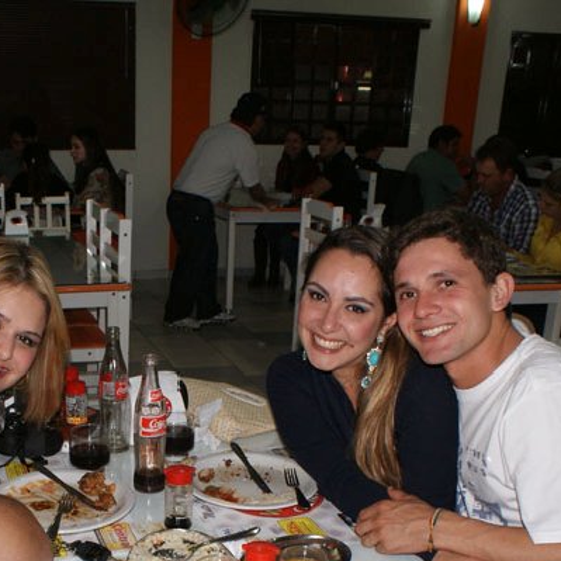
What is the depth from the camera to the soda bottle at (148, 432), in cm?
143.6
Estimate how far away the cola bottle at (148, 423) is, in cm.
143.6
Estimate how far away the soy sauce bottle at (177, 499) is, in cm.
139.1
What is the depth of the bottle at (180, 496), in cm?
139.1
